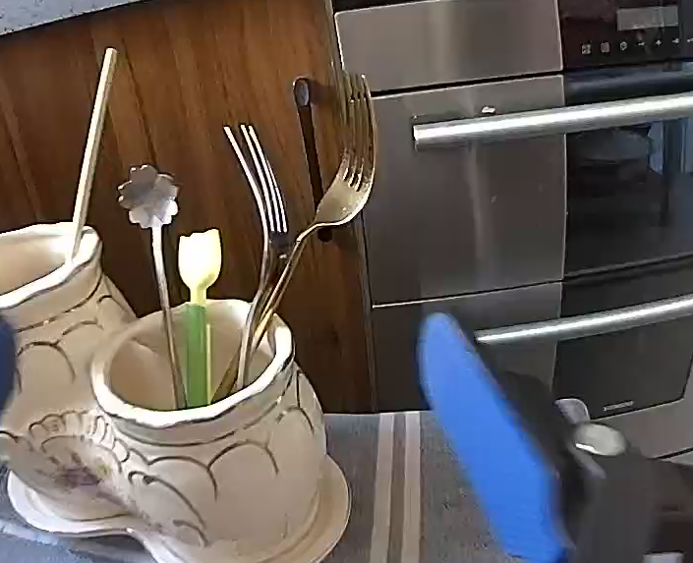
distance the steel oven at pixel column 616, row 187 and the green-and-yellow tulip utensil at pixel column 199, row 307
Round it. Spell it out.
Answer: forty-six centimetres
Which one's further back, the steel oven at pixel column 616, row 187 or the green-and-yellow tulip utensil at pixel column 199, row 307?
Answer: the steel oven
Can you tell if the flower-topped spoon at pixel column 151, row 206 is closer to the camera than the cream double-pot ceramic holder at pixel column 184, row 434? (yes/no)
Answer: no
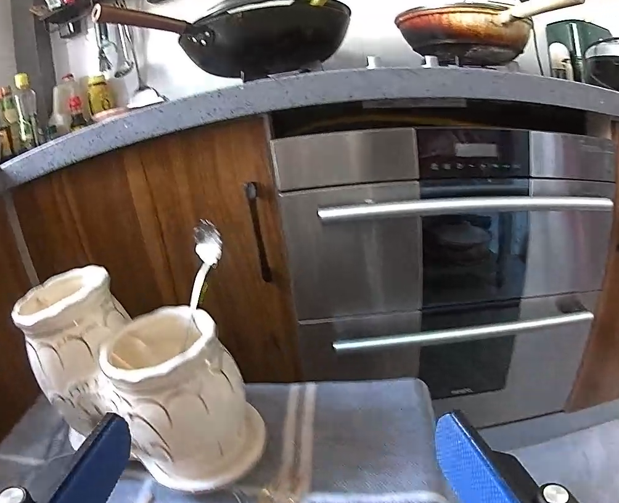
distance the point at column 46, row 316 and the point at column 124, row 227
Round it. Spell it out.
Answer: thirty-eight centimetres
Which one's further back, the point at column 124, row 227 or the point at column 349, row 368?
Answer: the point at column 349, row 368
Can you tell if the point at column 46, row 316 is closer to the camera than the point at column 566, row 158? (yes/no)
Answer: yes
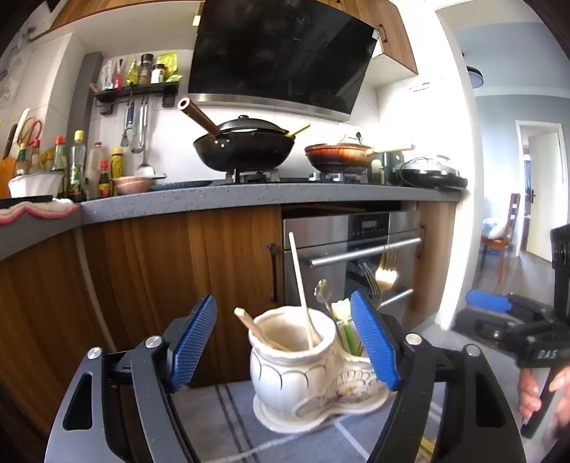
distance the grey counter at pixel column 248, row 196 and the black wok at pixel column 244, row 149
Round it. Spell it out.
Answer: twenty-five centimetres
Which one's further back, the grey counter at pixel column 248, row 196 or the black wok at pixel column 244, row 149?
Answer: the black wok
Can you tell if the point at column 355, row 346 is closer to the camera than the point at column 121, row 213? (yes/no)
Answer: yes
